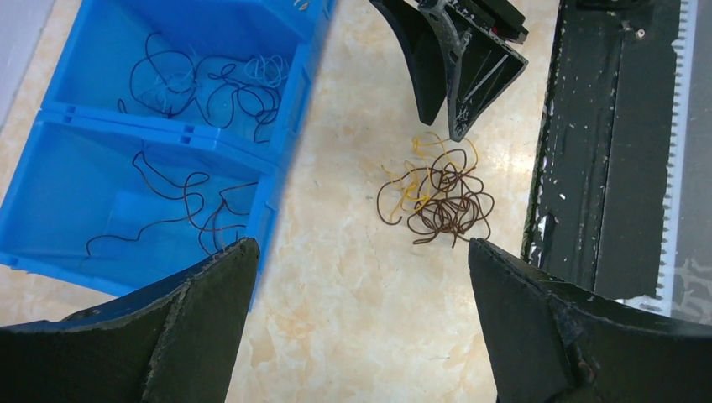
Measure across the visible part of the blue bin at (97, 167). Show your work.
True size ≈ 25.2 cm
Opposite edges: (11, 183), (270, 241)
Size in the image = √((270 - 11)² + (241 - 183)²) = 265 px
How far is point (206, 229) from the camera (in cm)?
42.0
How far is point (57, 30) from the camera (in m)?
0.531
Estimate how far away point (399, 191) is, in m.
0.401
